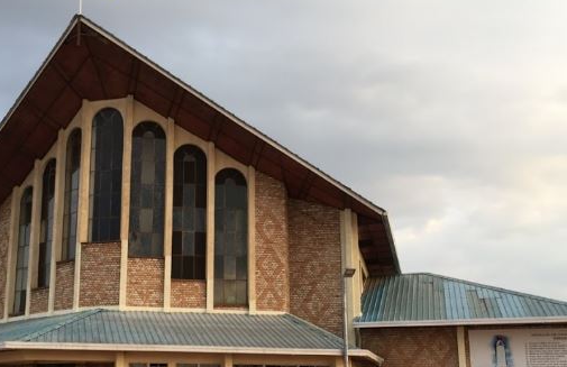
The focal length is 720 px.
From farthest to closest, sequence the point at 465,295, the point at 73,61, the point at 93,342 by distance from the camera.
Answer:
1. the point at 465,295
2. the point at 73,61
3. the point at 93,342

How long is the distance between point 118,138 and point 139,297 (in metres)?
5.09

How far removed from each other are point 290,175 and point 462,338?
294 inches

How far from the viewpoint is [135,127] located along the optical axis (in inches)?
892

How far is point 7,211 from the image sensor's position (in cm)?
2512

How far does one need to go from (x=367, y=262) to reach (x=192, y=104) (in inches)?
402

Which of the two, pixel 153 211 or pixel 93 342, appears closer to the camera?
pixel 93 342

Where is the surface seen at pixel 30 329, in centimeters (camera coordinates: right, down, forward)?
(-710, 411, 1978)

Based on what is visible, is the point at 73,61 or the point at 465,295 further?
the point at 465,295

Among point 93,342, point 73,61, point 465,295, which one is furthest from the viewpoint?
point 465,295

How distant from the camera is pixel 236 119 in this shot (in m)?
21.6

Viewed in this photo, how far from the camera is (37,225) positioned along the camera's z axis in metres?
23.5

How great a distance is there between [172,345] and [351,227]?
7893 mm

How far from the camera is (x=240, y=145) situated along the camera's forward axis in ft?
74.6

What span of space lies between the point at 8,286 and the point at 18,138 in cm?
500

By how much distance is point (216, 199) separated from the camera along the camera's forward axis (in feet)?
75.2

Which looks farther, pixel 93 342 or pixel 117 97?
pixel 117 97

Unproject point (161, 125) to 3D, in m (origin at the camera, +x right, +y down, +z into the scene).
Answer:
(-3.89, -1.86, 22.84)

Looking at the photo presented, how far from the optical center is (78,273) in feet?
70.4

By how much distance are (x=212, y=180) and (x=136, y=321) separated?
515cm

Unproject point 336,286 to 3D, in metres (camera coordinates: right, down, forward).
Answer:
(1.70, 3.35, 23.65)

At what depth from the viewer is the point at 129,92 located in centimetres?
2260

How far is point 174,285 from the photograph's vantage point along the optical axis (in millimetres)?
21818
